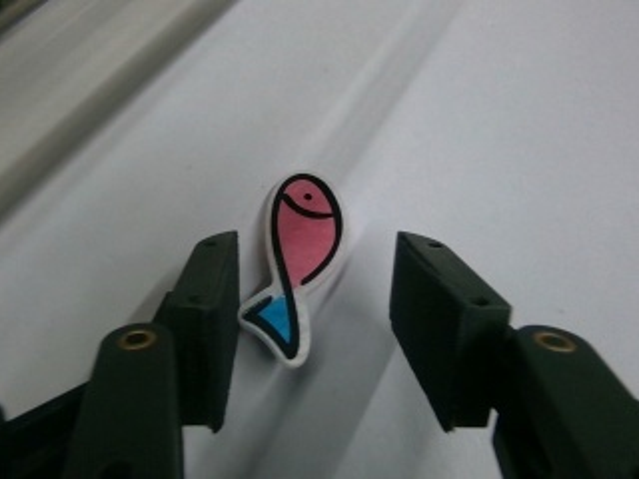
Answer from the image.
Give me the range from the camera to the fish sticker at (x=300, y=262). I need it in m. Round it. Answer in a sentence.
The fish sticker at (x=300, y=262) is at a depth of 0.11 meters.
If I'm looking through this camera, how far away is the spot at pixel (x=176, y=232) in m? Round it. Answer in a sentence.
Looking through the camera, the spot at pixel (x=176, y=232) is about 0.11 meters away.
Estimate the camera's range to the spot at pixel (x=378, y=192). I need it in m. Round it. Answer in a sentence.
The range from the camera to the spot at pixel (x=378, y=192) is 0.13 meters.
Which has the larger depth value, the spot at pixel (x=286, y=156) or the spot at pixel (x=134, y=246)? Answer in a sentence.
For the spot at pixel (x=286, y=156) versus the spot at pixel (x=134, y=246), the deeper object is the spot at pixel (x=286, y=156).
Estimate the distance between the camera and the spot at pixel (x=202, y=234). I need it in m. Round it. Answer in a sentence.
The distance from the camera to the spot at pixel (x=202, y=234) is 0.12 meters.
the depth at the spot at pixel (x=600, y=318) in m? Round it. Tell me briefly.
The depth of the spot at pixel (x=600, y=318) is 0.13 meters.
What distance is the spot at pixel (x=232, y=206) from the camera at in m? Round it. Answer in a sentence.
In this image, the depth of the spot at pixel (x=232, y=206) is roughly 0.12 meters.
